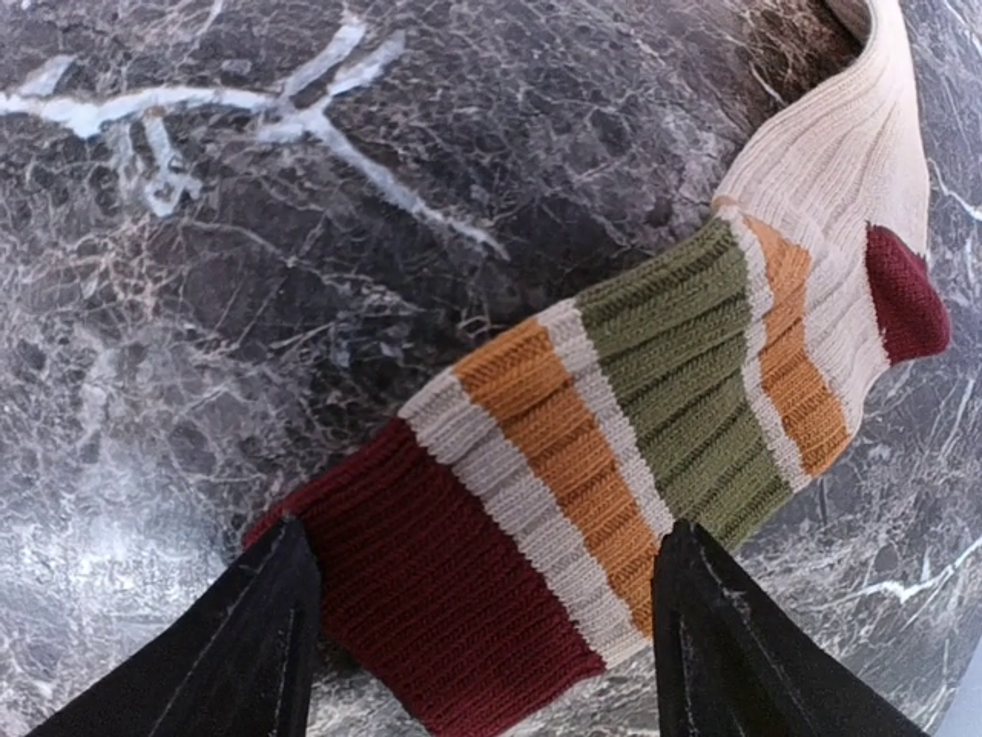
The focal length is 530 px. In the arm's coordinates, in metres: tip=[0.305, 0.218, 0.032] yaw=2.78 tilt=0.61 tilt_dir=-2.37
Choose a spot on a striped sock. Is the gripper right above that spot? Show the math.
Striped sock: pixel (485, 538)
Where the gripper would land: (460, 526)
Gap right in the image ≈ 0.005 m
Gap up in the image ≈ -0.002 m
Image right, in the arm's axes = (cos(yaw), sin(yaw)) = (cos(2.78), sin(2.78)) = (-0.935, 0.354)
Image up, in the arm's axes = (-sin(yaw), cos(yaw)) = (-0.354, -0.935)
Move = gap right * image right + gap up * image up = 0.005 * (-0.935, 0.354) + (-0.002) * (-0.354, -0.935) = (-0.004, 0.004) m
Target = tip + move = (0.305, 0.218) + (-0.004, 0.004) = (0.301, 0.222) m
Distance to move = sqrt((-0.004)^2 + 0.004^2) = 0.006 m
Lined up (within 0.02 m)? 0.006 < 0.02, so yes
